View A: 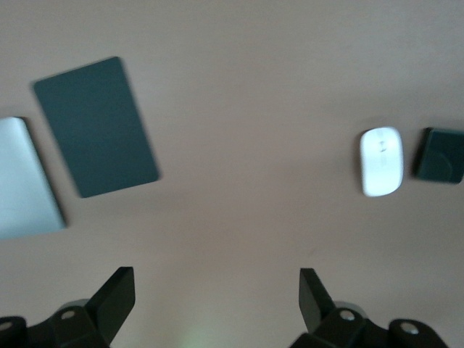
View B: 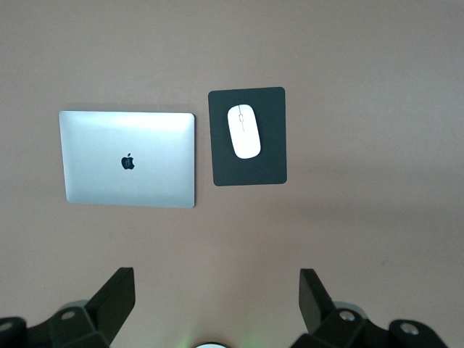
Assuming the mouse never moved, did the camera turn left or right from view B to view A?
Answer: Left.
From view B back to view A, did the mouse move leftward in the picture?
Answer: No.
